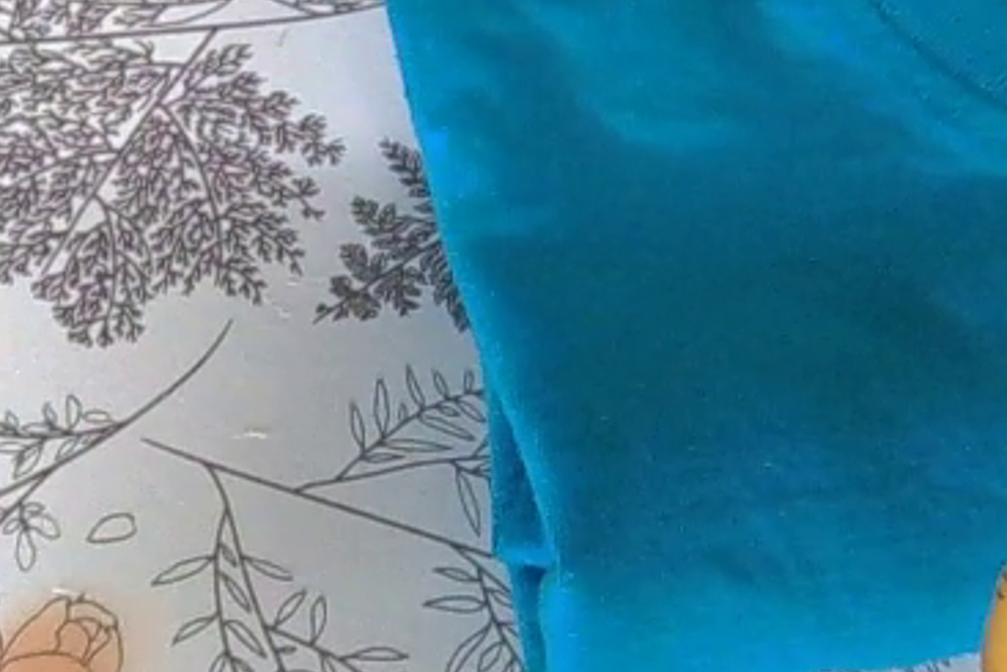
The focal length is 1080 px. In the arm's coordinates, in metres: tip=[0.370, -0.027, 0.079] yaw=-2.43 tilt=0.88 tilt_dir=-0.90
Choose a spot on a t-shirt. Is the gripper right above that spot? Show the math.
T-shirt: at (865, 53)
Where the gripper would land: (443, 665)
Error right in the image: about 0.063 m
Error up in the image: about 0.083 m
Image right, in the arm's axes = (cos(yaw), sin(yaw)) = (cos(-2.43), sin(-2.43)) = (-0.757, -0.653)
Image up, in the arm's axes = (-sin(yaw), cos(yaw)) = (0.653, -0.757)
Move = error right * image right + error up * image up = 0.063 * (-0.757, -0.653) + 0.083 * (0.653, -0.757) = (0.007, -0.104) m
Target = tip + move = (0.370, -0.027) + (0.007, -0.104) = (0.377, -0.131) m
Length of the move = sqrt(0.007^2 + (-0.104)^2) = 0.104 m
Lined up (within 0.02 m)? 0.104 >= 0.02, so no
